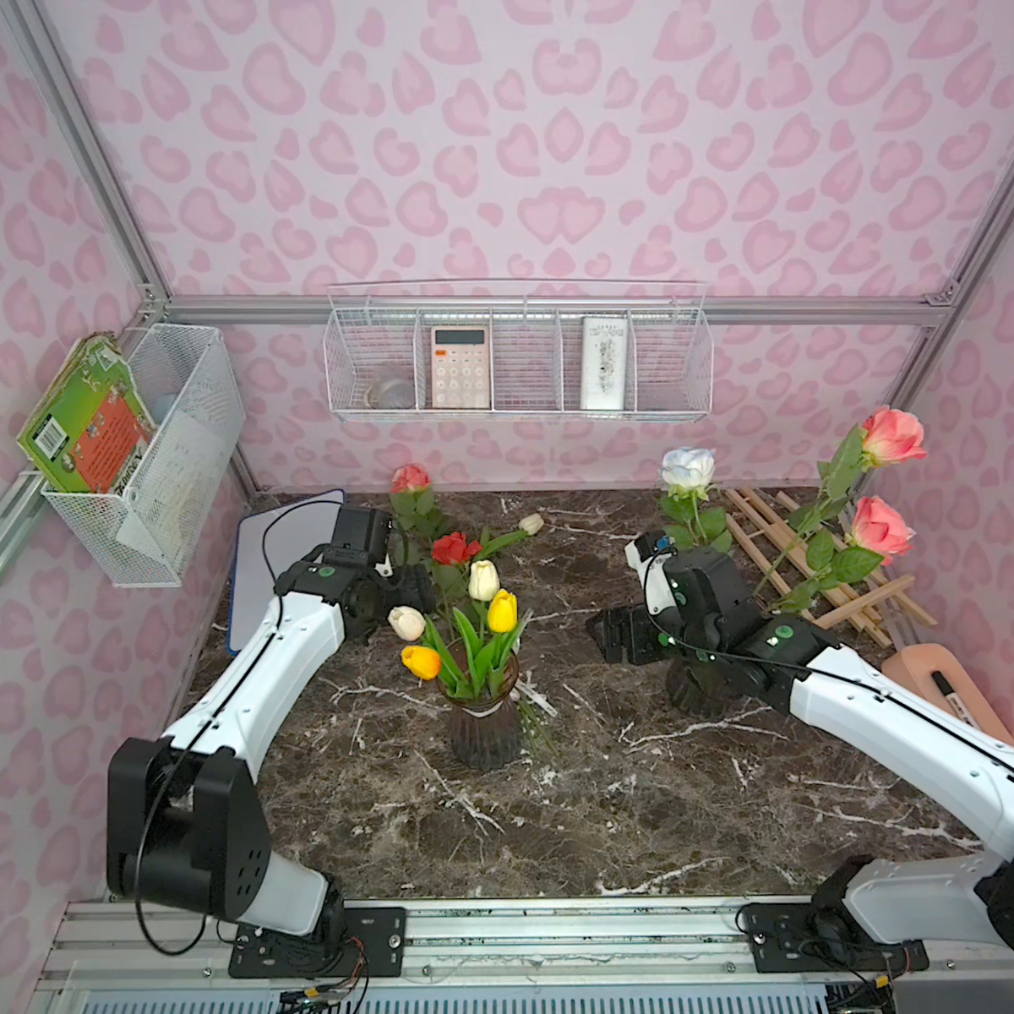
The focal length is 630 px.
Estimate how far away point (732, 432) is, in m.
1.18
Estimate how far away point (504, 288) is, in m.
0.97
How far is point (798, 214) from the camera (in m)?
0.89
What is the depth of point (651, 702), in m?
0.95
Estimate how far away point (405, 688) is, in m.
0.97
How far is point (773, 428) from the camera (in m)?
1.17
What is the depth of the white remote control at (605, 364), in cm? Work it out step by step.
True size ≈ 13.5 cm
Endpoints: (605, 317), (605, 411)
Size in pixels = 411 - 317 = 94 px
Distance = focal length · true size / size in pixels = 630 · 13.5 / 94 = 90.5 cm
